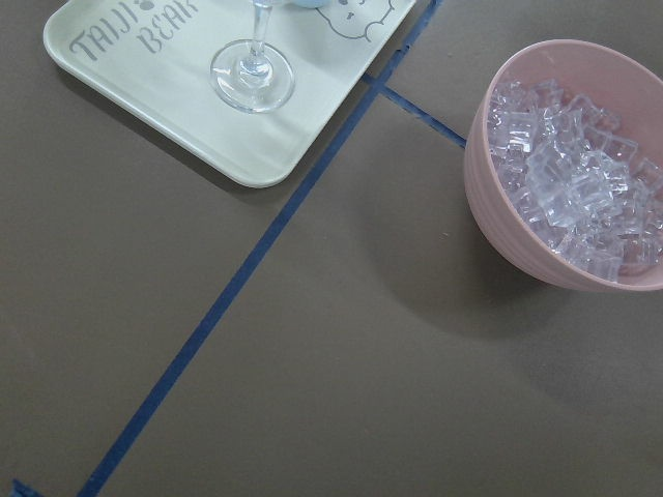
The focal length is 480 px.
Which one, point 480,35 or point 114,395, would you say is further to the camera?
point 480,35

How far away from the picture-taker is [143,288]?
33.8cm

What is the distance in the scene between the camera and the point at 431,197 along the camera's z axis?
1.353 feet

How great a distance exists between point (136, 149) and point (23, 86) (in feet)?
0.316

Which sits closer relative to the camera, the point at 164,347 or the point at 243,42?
the point at 164,347

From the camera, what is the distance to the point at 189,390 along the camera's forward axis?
32.5 centimetres

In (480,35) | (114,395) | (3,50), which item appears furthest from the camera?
(480,35)

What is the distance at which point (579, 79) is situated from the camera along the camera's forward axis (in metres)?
0.392

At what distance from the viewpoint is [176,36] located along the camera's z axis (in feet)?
1.323

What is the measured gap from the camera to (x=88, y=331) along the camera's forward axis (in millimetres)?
322

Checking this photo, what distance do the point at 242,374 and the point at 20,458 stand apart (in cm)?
14.2

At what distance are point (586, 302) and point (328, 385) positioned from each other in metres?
0.238

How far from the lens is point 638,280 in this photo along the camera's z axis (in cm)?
35.2

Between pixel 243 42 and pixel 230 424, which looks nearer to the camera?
pixel 230 424

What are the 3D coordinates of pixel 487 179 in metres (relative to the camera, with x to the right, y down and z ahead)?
(0.105, -0.049, 0.327)

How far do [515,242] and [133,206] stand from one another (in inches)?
10.79

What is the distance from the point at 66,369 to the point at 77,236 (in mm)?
91

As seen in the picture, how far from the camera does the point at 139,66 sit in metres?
0.387

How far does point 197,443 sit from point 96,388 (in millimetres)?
74

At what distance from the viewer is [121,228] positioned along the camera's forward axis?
347 millimetres

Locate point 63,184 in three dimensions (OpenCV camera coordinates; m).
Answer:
(-0.193, -0.048, 0.347)

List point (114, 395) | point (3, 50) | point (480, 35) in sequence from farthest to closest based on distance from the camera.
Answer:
point (480, 35)
point (3, 50)
point (114, 395)

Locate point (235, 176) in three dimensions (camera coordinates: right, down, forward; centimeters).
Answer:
(-7.4, -5.7, 36.9)
